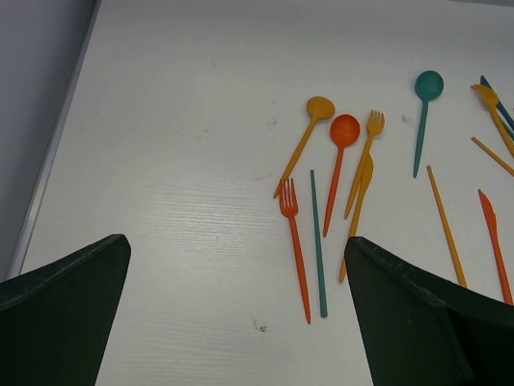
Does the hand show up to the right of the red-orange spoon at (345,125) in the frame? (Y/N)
N.
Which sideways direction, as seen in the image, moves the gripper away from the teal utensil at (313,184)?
Left.
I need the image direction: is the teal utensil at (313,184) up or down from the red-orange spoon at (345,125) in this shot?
Down.
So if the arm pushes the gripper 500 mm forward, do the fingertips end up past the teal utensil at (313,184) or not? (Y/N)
Y.
